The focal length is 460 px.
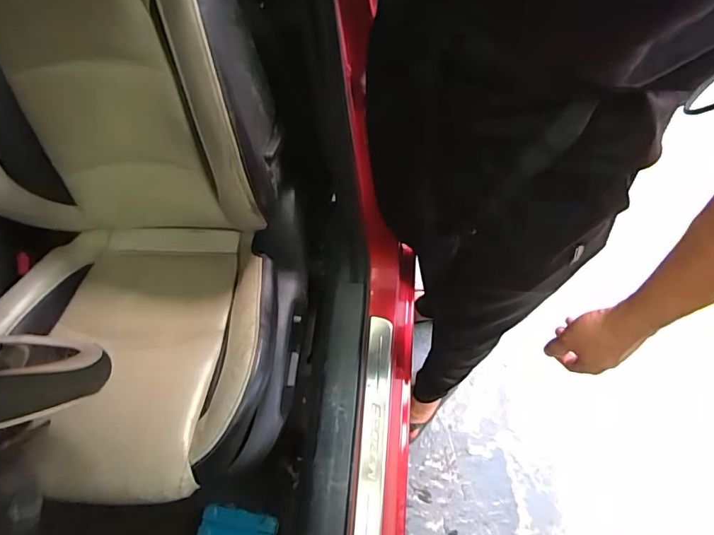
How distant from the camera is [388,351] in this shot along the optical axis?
92.8 centimetres

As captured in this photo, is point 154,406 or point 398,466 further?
point 398,466

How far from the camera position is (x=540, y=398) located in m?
1.169

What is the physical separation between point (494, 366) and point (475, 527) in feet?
1.261

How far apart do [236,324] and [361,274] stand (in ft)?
0.922

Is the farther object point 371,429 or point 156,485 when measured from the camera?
point 371,429

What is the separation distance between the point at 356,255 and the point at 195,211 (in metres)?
0.352

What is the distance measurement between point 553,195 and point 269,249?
1.846 feet

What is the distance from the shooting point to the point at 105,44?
2.361 feet

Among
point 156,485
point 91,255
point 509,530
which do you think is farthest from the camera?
point 509,530

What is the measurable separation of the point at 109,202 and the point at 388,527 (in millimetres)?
803

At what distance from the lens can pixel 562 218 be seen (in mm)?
464

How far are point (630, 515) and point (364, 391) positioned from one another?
2.346ft

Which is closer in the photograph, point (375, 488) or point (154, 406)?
point (154, 406)

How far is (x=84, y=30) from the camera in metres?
0.698

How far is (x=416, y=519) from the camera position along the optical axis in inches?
42.34

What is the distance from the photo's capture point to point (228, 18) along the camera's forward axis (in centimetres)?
62.9

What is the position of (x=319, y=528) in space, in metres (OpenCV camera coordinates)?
(-0.064, 0.448, 0.779)

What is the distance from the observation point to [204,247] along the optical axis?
96.6 cm

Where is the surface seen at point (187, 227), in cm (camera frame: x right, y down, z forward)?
(-35.6, -8.4, 97.5)

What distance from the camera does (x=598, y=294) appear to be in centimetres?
112.3

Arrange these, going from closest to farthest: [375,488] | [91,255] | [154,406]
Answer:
1. [154,406]
2. [375,488]
3. [91,255]

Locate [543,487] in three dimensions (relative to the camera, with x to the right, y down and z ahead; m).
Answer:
(0.447, 0.527, 1.080)
